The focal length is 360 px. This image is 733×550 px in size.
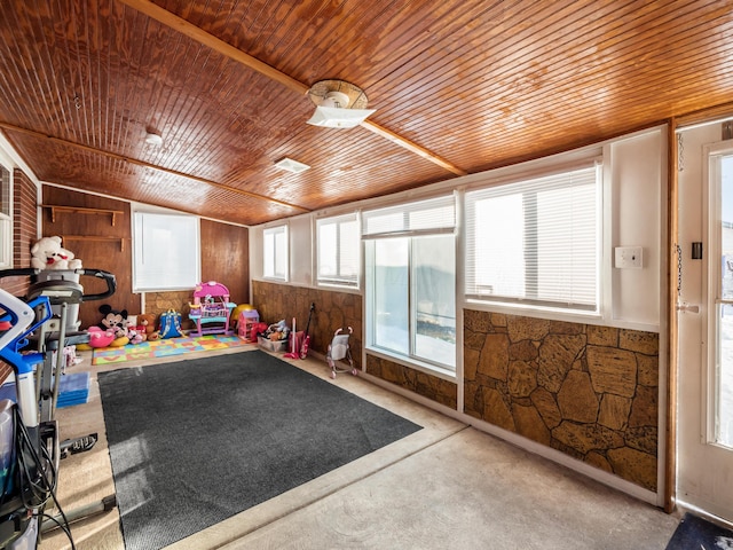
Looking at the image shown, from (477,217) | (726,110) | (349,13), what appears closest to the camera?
(349,13)

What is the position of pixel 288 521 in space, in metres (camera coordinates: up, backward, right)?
(-1.42, -2.05, -0.45)

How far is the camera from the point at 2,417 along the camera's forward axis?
4.64ft

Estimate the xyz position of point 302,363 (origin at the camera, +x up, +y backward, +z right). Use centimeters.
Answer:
(-132, -529, -94)

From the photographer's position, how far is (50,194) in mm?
5859

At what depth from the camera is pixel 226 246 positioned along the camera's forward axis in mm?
7781

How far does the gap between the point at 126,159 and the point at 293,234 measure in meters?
2.75

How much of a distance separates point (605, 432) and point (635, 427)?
0.62 ft

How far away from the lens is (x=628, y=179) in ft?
7.67

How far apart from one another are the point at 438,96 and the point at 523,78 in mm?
474

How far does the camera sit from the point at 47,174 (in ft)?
16.8

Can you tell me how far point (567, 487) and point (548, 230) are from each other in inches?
70.9

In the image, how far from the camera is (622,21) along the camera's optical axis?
4.66 ft

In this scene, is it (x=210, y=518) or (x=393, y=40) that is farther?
(x=210, y=518)

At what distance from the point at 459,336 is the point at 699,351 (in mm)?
1692

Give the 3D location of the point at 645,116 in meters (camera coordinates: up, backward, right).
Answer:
(0.94, -2.12, 1.66)

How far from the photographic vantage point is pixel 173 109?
2613mm

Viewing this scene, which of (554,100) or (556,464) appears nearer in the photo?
(554,100)

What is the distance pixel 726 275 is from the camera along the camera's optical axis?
2.06 meters

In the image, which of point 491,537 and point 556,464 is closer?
point 491,537

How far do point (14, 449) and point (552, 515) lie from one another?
2.75m

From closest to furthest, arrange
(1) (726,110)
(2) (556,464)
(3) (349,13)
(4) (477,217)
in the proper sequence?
(3) (349,13), (1) (726,110), (2) (556,464), (4) (477,217)

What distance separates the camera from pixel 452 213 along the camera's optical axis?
11.5 feet
